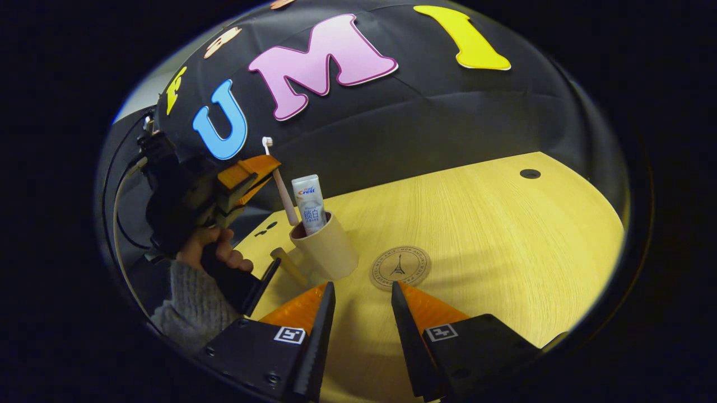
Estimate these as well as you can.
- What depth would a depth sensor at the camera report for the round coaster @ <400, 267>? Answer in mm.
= 222
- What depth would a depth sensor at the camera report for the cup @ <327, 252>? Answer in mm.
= 234
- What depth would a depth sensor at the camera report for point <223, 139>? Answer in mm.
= 484
